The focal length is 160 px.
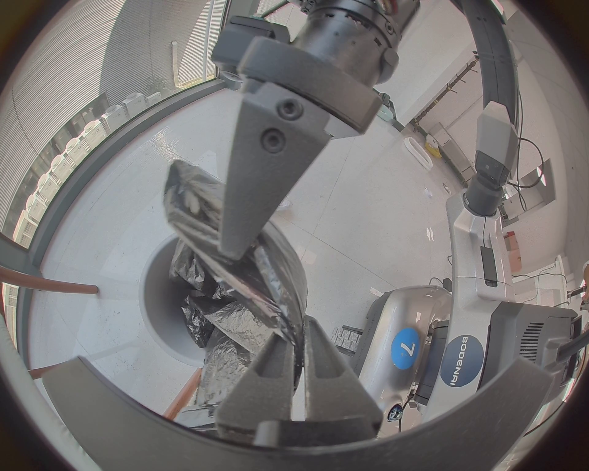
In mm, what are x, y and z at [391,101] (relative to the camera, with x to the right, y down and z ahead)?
(1534, -2108, 1789)

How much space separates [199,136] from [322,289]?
32.42 inches

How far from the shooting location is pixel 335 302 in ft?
1.741

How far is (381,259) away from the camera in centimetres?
67.2

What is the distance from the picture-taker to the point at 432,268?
0.819 m

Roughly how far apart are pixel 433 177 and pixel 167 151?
2.448 m

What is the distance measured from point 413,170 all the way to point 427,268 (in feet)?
3.249

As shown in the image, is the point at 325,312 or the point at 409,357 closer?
the point at 409,357

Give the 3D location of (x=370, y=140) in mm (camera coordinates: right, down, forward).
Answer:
(618, -767, 1098)

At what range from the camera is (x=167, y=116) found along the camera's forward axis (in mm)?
564

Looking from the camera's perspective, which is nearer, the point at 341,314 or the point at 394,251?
the point at 341,314

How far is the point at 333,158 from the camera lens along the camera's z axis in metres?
0.815

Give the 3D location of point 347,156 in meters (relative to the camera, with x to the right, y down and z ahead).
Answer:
(0.318, -0.478, 0.872)

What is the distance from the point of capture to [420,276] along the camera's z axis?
74.5cm

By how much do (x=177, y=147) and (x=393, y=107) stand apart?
277.1 cm

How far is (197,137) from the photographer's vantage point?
58.0 cm

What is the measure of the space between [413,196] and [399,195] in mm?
230

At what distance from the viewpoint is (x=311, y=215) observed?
0.626 m

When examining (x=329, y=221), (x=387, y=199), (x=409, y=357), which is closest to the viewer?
(x=409, y=357)

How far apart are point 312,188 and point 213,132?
53.5 cm

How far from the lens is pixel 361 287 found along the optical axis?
587 mm

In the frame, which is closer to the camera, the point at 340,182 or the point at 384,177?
the point at 340,182

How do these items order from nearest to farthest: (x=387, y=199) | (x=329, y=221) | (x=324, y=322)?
1. (x=324, y=322)
2. (x=329, y=221)
3. (x=387, y=199)
